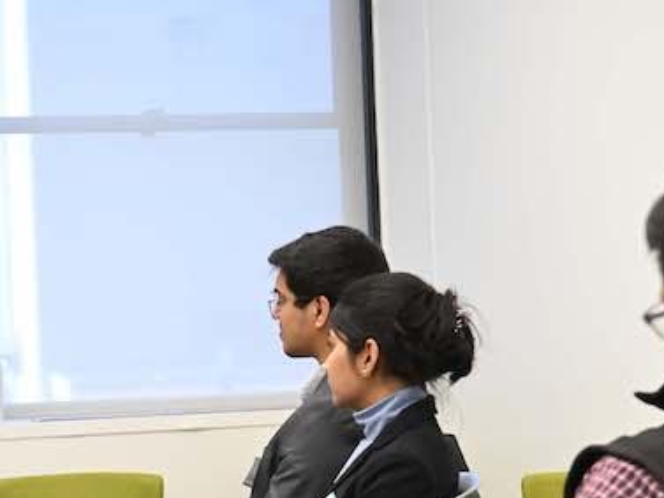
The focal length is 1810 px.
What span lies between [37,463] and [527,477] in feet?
5.74

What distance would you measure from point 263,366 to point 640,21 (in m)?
2.07

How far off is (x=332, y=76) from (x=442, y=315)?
3593 millimetres

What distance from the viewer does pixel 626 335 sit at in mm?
5675

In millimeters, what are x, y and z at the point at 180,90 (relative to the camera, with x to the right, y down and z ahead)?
(-569, -596, 6811)

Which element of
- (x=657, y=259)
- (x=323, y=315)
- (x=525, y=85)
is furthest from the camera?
(x=525, y=85)

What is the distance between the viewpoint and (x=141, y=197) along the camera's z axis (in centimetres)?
673

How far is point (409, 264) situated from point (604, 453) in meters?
4.56

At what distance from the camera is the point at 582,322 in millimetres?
5874

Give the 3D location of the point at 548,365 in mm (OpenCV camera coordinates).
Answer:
(716, 385, 6039)

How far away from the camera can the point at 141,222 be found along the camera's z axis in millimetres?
6741

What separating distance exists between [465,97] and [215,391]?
146 centimetres

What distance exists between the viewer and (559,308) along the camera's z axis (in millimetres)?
5989

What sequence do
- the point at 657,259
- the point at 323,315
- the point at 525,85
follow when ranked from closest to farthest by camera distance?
the point at 657,259 < the point at 323,315 < the point at 525,85

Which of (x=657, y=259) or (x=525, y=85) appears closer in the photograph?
(x=657, y=259)

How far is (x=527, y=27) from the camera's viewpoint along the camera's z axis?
6.12m

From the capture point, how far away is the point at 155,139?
6.78 metres

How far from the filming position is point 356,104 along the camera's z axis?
705 centimetres

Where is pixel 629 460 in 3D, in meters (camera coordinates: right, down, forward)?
(0.36, 0.26, 2.22)

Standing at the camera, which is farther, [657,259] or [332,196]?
[332,196]

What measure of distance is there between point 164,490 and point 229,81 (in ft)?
5.19

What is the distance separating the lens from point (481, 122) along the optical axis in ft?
20.9
